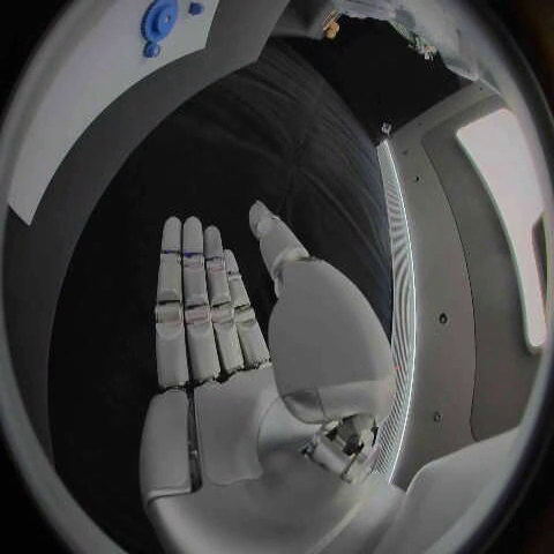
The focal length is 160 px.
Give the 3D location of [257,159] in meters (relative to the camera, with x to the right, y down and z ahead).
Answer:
(-0.073, -0.472, 0.699)

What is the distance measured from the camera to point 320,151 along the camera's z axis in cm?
99.2

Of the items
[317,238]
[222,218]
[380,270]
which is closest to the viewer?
[222,218]

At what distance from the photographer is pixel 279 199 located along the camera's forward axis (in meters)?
0.727

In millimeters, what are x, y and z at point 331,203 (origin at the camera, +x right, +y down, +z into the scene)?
(387, -381, 930)

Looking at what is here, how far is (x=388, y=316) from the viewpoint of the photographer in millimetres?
1103

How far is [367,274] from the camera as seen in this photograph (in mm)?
1011

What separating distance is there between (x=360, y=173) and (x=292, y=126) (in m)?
0.844

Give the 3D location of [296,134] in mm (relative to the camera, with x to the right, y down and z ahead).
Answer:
(162, -783, 893)

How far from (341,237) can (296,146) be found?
0.556 metres

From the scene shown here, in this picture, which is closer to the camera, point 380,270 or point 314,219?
point 314,219

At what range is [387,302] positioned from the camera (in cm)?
112.2

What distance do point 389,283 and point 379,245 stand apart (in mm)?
300

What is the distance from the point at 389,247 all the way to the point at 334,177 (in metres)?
0.886

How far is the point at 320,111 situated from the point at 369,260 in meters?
1.263

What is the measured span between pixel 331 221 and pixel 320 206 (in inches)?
4.17

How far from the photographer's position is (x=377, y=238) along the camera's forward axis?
1.206 m

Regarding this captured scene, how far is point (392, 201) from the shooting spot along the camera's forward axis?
5.078 feet

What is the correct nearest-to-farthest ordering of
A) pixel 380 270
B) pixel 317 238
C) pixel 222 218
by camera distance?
pixel 222 218, pixel 317 238, pixel 380 270

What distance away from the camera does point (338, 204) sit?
38.16 inches

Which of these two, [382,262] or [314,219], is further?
[382,262]

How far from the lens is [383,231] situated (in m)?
1.315

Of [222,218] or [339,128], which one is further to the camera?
[339,128]
